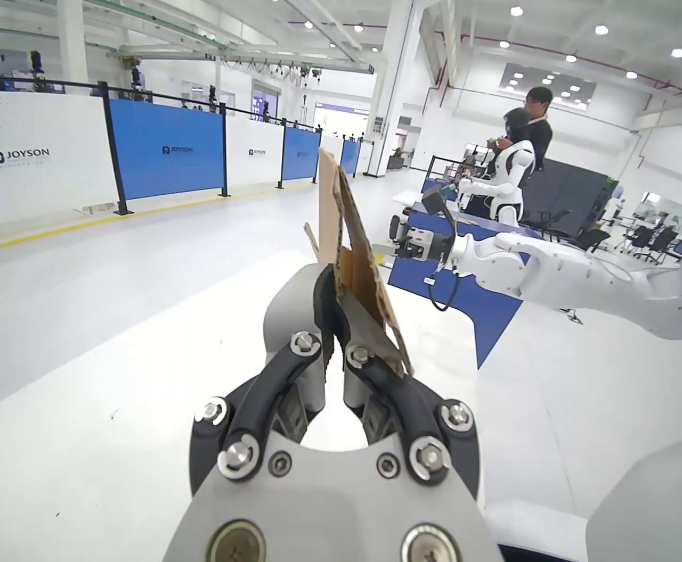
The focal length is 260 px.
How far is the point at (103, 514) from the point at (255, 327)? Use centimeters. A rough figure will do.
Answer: The segment joining the point at (103, 514) and the point at (255, 327) has a length of 32 centimeters.
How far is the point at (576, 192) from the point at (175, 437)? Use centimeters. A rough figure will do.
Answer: The segment joining the point at (576, 192) and the point at (175, 437) has a length of 662 centimeters.
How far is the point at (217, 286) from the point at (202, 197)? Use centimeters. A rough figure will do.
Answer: The segment joining the point at (217, 286) and the point at (202, 197) has a length of 320 centimeters.
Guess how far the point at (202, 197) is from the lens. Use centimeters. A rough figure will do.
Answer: From where the picture was taken, the point at (202, 197) is about 323 centimeters away.
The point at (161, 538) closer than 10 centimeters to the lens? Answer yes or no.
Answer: No.
